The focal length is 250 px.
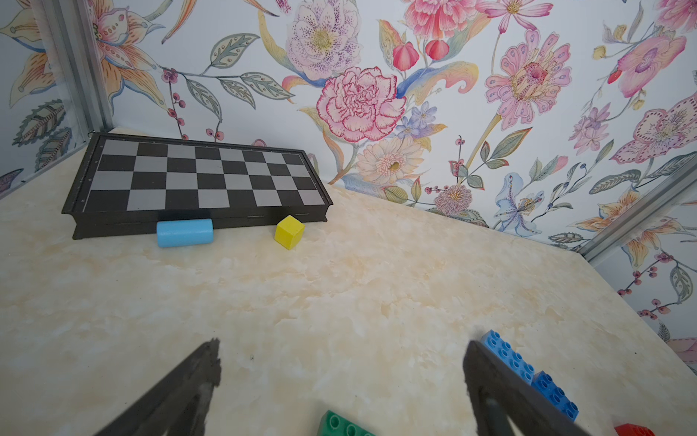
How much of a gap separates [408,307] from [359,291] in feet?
0.24

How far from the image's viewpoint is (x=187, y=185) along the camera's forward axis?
0.33 meters

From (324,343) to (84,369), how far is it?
207 millimetres

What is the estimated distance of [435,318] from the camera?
1.197 feet

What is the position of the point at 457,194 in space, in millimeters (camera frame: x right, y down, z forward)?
(254, -51, 595)

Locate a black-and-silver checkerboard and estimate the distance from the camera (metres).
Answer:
(204, 177), 0.351 metres

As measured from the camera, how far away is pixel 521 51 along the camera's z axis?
0.42 meters

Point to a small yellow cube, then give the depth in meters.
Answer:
(288,232), 0.345 meters

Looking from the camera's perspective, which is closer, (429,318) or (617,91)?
(429,318)

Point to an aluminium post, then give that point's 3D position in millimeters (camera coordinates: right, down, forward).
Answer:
(80, 61), at (-406, -222, 366)

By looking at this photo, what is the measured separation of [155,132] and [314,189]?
12.89 inches

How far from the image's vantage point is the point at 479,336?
1.212 ft

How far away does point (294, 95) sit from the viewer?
0.44 m

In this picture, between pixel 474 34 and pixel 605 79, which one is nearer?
pixel 474 34

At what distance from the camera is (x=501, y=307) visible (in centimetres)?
43.0

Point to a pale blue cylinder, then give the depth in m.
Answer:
[184, 232], 0.293 m

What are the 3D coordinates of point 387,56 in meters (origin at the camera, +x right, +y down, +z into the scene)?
(0.064, -0.250, 0.415)

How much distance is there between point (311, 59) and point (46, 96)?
1.279ft

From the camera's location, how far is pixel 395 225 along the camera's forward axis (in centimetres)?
49.7

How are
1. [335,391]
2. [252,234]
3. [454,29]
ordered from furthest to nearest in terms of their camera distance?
[454,29]
[252,234]
[335,391]

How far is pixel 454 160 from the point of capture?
53.9 centimetres
